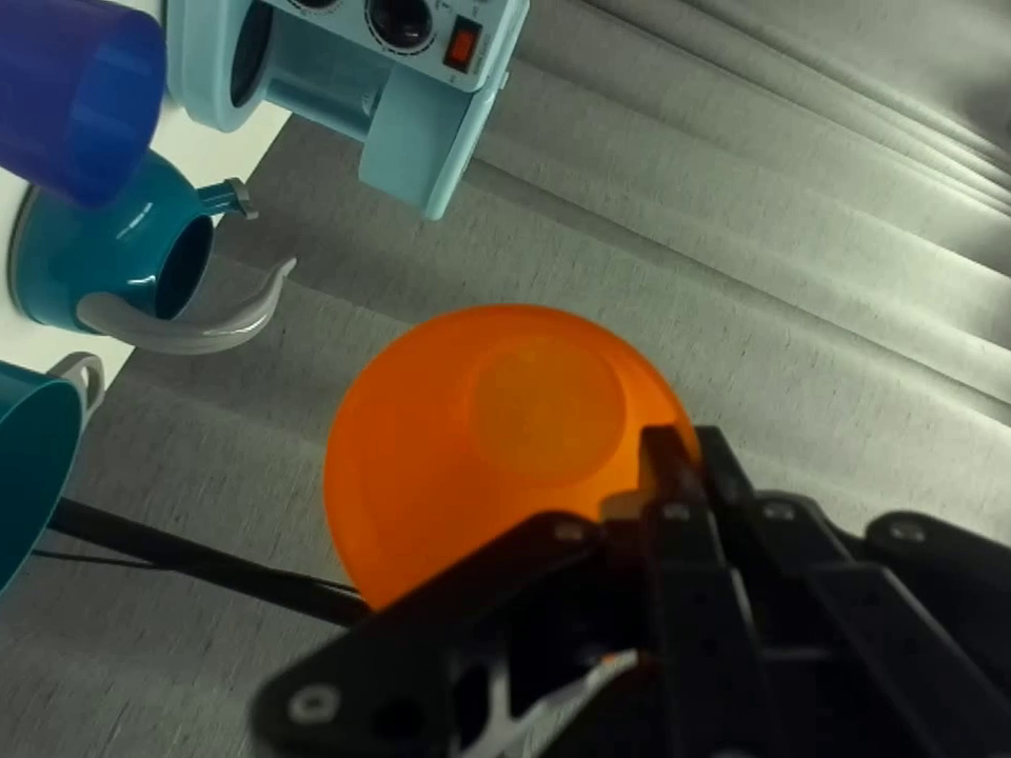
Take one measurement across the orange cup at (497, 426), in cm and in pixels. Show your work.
Real size ≈ 8.0 cm
Opposite edges: (325, 496), (650, 365)
Apparent size = √((650 - 325)² + (496 - 365)²) = 350 px
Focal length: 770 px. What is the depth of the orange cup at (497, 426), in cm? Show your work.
Distance from the camera = focal length × real size / apparent size = 770 × 8.0 / 350 = 17.6 cm
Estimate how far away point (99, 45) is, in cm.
26.9
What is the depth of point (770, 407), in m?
1.309
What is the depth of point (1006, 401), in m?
1.579
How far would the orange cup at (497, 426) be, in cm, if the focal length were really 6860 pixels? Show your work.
Distance from the camera = focal length × real size / apparent size = 6860 × 8.0 / 350 = 156.8 cm
